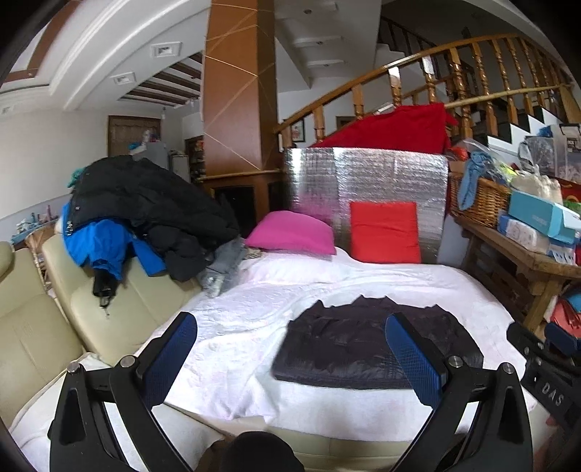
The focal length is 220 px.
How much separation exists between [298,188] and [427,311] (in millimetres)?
997

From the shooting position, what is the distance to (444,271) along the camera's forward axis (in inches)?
34.70

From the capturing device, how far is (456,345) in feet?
1.333

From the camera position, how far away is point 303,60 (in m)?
2.816

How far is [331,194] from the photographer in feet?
4.186

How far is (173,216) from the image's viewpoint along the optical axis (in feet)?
2.219

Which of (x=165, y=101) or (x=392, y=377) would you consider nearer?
(x=392, y=377)

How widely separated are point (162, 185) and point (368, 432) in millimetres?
929

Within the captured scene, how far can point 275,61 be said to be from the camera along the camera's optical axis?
1.144 metres

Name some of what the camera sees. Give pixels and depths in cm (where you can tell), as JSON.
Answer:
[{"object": "pink pillow", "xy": [291, 234], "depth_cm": 95.0}, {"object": "dark quilted jacket", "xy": [367, 349], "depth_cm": 44.2}, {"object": "cream sofa", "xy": [55, 327]}, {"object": "red cushion", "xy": [385, 232], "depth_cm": 111.0}, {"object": "white bedspread", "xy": [254, 312], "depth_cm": 71.8}, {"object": "silver foil panel", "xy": [367, 182], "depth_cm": 119.3}]

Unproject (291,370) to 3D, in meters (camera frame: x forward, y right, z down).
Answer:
(0.438, 0.005, 0.268)

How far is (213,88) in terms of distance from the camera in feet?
3.315

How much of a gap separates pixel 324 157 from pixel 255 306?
0.917 m

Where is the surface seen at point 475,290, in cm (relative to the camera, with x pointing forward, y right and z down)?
(68.2, 78.1, 17.4)

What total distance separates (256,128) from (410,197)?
952mm

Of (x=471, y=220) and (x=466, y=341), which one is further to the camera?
(x=471, y=220)

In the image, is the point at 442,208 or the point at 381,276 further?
the point at 442,208

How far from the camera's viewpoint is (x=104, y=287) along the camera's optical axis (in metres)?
0.484
